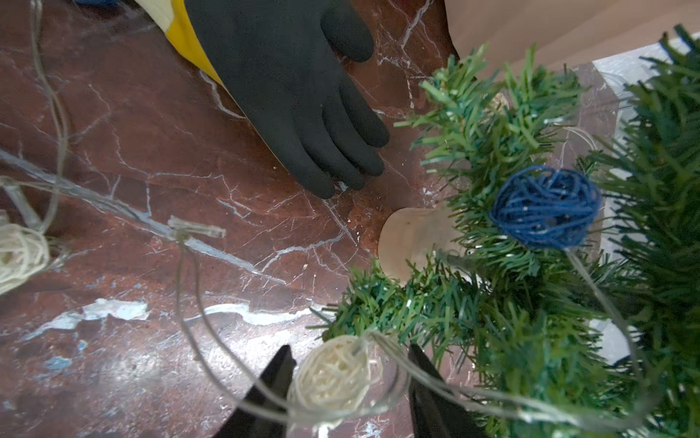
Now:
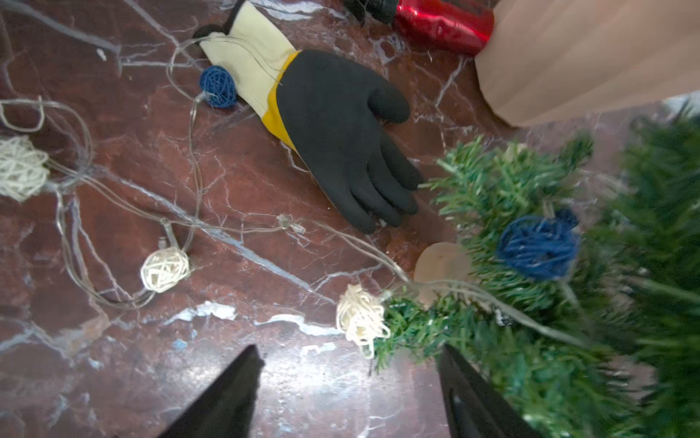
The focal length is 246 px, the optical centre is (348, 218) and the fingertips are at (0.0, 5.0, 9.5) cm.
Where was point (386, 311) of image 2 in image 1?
[354, 295]
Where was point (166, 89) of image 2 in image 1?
out of view
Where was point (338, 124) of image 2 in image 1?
[283, 52]
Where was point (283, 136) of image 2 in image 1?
[202, 63]
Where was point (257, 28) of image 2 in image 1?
out of view
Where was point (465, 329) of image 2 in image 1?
[448, 307]
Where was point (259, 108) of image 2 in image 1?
[160, 17]
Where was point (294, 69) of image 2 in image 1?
out of view
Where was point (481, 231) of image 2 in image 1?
[474, 185]
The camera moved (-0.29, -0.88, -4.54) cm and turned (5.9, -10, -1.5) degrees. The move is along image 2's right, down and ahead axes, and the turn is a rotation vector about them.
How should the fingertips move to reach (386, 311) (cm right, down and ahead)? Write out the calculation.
In image 1: (354, 295)
Lens distortion: small, but non-square pixels can throw off triangulation
Depth by eye ≈ 15.2 cm
Right of the camera ≈ 2.4 cm
Down from the camera ≈ 5.4 cm
From the fingertips = (right, down, depth) - fingertips = (2.4, 5.4, 15.2) - (0.0, 5.0, 9.5) = (2.4, 0.4, 5.7) cm
Would closing now pinch that exact spot? no
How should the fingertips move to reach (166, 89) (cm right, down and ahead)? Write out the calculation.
In image 1: out of view, so can't triangulate
Depth by eye ≈ 20.9 cm
Right of the camera ≈ -15.5 cm
Down from the camera ≈ -10.2 cm
From the fingertips = (right, down, depth) - fingertips = (-15.5, -10.2, 20.9) - (0.0, 5.0, 9.5) = (-15.5, -15.2, 11.4) cm
Would closing now pinch that exact spot? no
